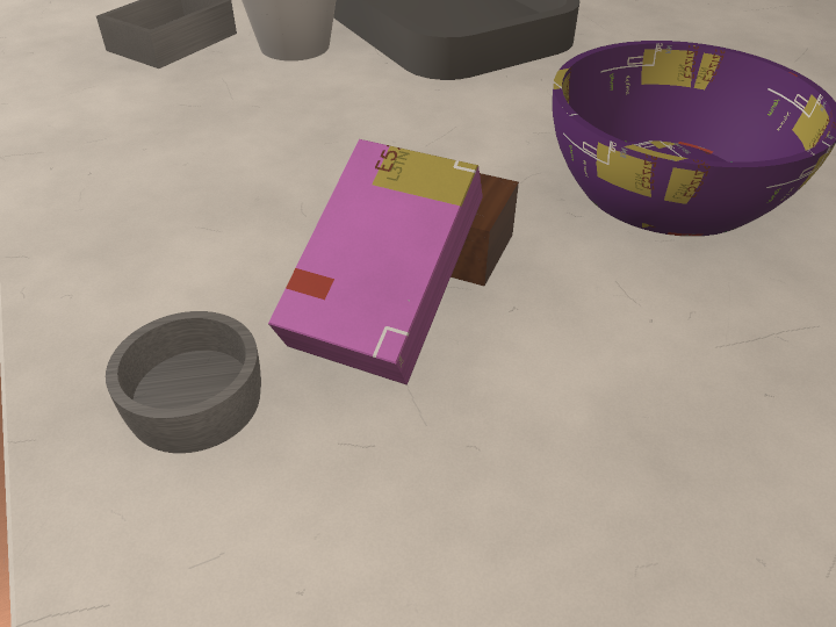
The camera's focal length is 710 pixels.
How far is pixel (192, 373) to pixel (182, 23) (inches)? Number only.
12.0
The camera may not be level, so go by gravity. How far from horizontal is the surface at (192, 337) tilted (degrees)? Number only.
86
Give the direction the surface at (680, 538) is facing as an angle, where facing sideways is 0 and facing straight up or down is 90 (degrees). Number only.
90
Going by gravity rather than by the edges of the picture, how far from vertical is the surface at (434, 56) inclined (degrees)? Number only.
0
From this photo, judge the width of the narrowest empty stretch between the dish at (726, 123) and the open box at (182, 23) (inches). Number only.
10.3
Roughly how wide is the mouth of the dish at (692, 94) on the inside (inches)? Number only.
4.8
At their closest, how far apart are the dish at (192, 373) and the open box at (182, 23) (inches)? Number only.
10.7
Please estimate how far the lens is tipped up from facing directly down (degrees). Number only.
47
